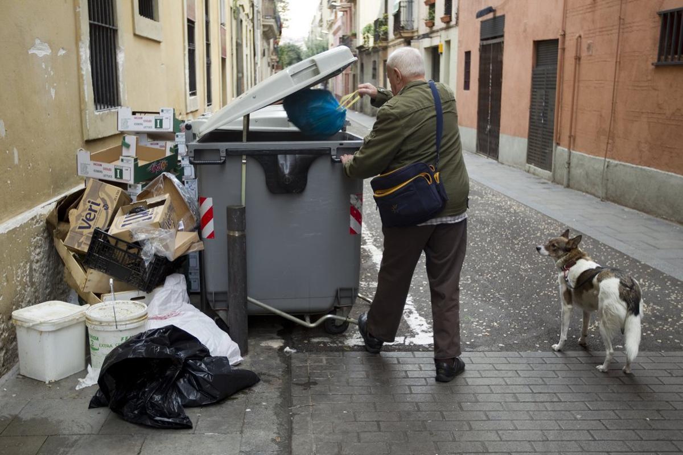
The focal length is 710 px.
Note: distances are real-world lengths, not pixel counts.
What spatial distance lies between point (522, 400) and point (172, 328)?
2.03 m

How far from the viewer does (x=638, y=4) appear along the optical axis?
10086 millimetres

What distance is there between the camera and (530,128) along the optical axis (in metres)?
14.6

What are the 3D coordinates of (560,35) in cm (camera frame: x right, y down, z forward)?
(400, -350, 1298)

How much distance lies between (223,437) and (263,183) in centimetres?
176

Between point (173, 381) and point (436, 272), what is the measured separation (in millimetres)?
1662

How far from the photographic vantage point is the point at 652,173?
968 centimetres

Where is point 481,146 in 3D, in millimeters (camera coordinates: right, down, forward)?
(3623, -2103, 18453)

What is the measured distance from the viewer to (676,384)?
4332 millimetres

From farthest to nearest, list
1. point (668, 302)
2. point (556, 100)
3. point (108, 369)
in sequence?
point (556, 100), point (668, 302), point (108, 369)

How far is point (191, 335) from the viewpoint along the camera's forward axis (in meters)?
4.09

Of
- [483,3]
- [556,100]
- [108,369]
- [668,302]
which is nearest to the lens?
[108,369]

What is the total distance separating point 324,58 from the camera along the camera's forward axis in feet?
15.1

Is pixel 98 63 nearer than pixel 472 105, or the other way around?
pixel 98 63

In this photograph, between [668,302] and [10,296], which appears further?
[668,302]

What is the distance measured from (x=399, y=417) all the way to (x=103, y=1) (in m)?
5.09

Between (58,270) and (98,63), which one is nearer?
(58,270)

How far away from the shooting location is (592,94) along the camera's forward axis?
458 inches

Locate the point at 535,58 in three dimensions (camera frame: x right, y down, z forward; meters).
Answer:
(3.96, -3.45, 14.54)

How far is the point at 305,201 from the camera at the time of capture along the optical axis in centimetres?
475

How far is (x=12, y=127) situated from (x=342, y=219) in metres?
2.15

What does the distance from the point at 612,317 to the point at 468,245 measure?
3.80m

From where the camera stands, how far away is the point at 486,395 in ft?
13.6
